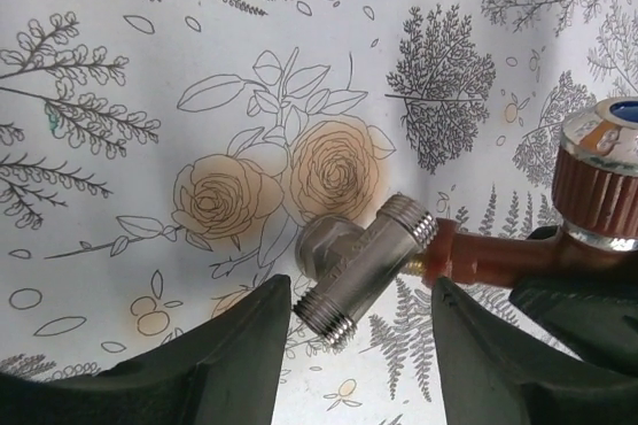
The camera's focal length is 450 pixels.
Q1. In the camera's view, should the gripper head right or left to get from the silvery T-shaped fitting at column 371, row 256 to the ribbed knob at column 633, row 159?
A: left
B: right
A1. B

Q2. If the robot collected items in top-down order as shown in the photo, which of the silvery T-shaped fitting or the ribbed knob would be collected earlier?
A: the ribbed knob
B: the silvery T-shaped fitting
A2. A

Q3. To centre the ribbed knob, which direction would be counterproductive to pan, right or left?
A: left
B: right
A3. A

